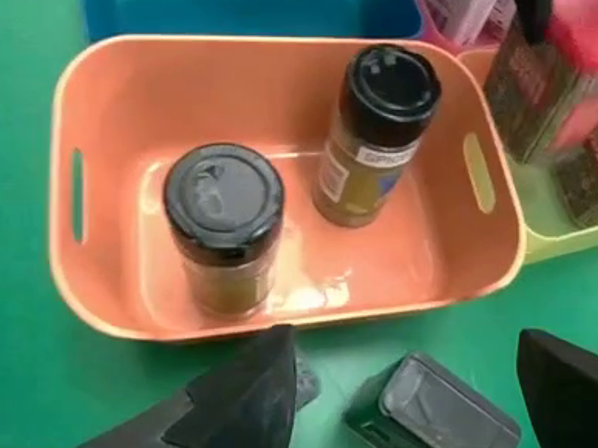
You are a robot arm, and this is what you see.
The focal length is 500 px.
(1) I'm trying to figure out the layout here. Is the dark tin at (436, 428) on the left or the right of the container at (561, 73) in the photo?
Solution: left
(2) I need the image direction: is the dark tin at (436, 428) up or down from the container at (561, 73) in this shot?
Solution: down
